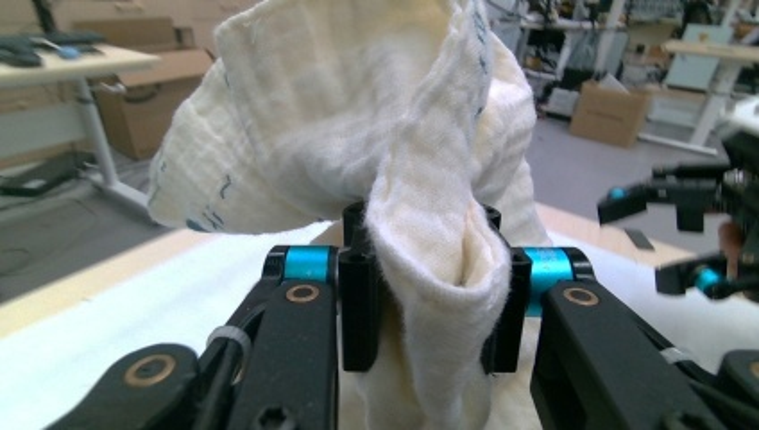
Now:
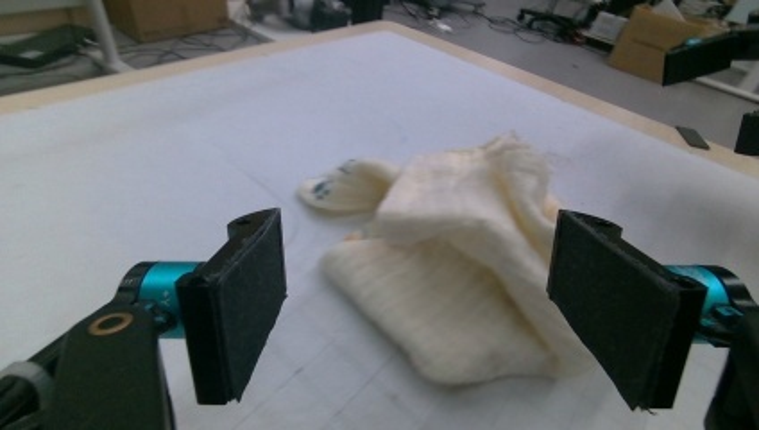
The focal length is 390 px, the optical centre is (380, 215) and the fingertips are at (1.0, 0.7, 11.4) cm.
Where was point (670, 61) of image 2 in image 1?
[602, 212]
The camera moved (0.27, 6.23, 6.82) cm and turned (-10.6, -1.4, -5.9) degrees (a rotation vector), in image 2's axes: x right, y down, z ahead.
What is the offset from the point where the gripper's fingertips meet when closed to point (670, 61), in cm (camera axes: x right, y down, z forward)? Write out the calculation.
Same point in image 1: (602, 212)
Lens distortion: small
Corrected for the turn = (602, 212) rotated by (10.6, 1.4, 5.9) degrees = (621, 163)
Parallax in y = 163 - 61 = 102 px
Pixels from centre = 163 - 215 = -52 px
Depth = (focal length * move down - pixels from centre * move ahead) / parallax = (390 * 6.23 - (-52) * 6.82) / 102 = (2429.7 - (-354.64)) / 102 = 2784.34 / 102 = 27.3 cm
Right of the camera: about 20.6 cm
Down from the camera: about -10.9 cm
From the fingertips = (right, down, depth) - fingertips = (20.6, -10.9, 27.3) - (1.0, 0.7, 11.4) = (19.6, -11.6, 15.9) cm
Between the fingers? no
